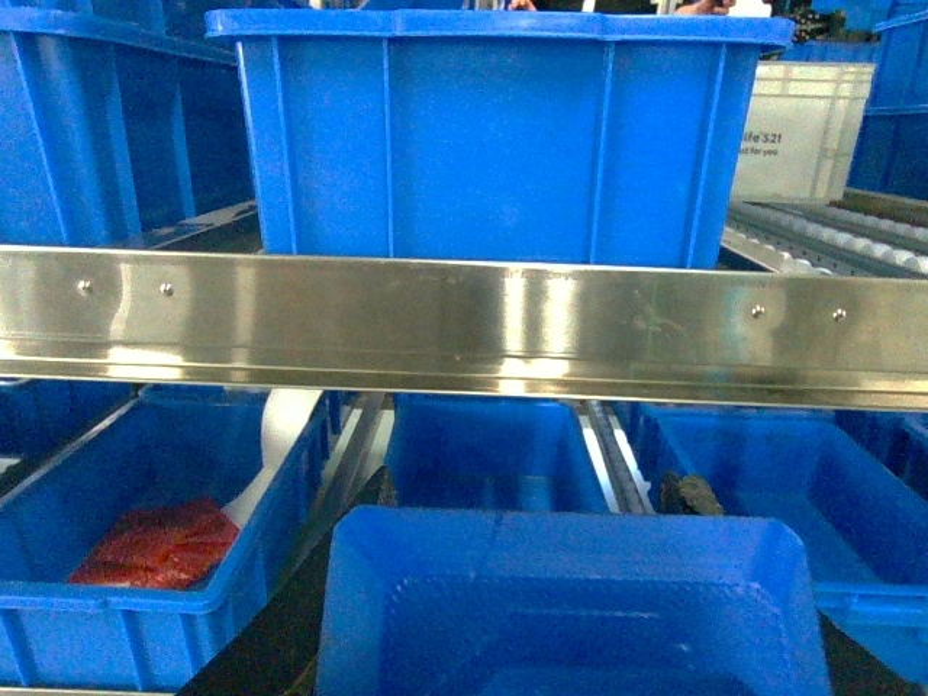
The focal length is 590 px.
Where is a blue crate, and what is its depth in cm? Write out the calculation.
Pixel: (500, 137)
Edge pixels: (249, 127), (740, 143)
Apparent span = √((740 - 249)² + (143 - 127)²) = 491 px
Physical span ≈ 30.8 cm
Depth = focal length · physical span / apparent span = 590 · 30.8 / 491 = 37.0 cm
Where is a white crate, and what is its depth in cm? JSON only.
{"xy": [806, 105], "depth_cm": 97.0}
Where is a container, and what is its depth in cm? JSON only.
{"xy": [123, 123], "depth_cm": 42.1}
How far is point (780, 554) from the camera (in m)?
0.061
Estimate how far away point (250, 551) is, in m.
0.696
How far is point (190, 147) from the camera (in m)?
0.513
